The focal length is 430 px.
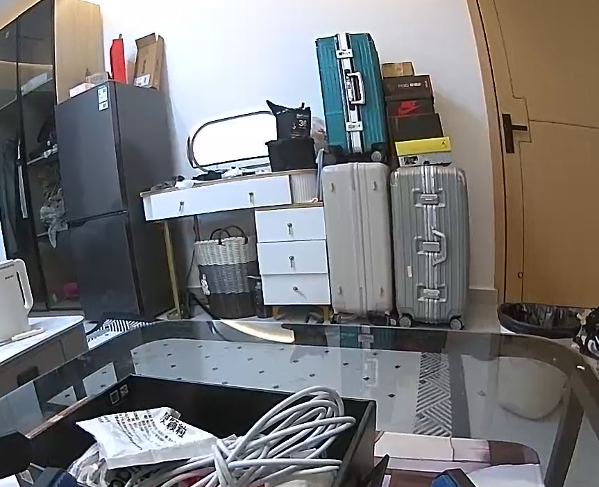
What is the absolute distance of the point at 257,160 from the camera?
7.770ft

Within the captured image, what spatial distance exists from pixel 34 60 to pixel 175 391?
10.215 ft

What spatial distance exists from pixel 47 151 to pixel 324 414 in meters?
2.911

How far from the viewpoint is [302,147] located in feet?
6.717

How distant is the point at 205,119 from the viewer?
2.549m

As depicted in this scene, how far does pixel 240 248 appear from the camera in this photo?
86.21 inches

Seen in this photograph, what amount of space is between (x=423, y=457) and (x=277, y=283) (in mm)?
1841

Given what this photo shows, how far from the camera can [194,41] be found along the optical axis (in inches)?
98.72

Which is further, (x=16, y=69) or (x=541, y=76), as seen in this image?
(x=16, y=69)

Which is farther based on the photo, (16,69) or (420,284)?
(16,69)

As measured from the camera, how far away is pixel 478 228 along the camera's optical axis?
2.226 metres

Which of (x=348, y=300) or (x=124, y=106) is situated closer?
(x=348, y=300)

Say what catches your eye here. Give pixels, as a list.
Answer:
- cable (270, 449)
- glass table (580, 428)

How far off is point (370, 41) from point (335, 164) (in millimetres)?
647

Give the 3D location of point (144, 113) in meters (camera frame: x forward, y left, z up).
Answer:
(2.414, 0.904, 0.837)

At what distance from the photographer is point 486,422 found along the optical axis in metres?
0.326

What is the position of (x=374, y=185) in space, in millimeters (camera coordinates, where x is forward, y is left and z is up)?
(1891, -333, 266)

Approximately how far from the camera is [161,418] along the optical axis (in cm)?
22.4
